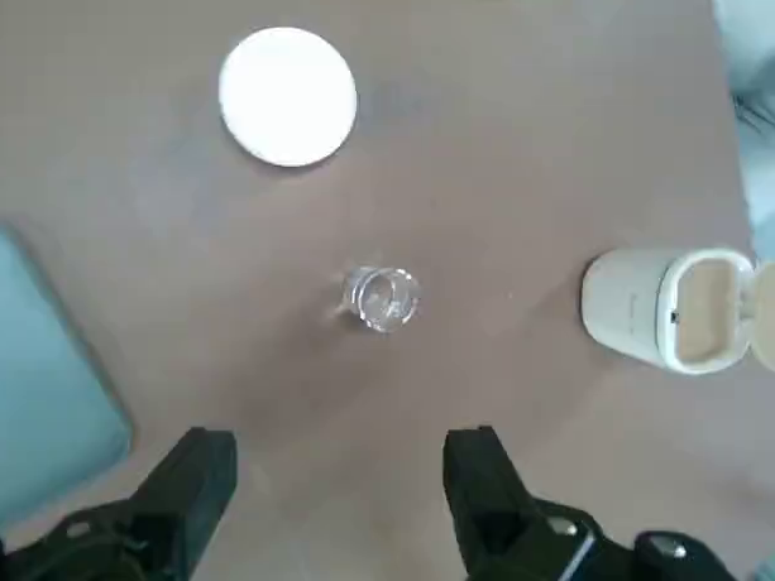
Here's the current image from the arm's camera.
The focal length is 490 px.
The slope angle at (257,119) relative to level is 21°.
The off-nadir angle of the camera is 22°.
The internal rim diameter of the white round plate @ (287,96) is 11 cm.
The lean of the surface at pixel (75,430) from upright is 89°.
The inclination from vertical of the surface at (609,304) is 4°.
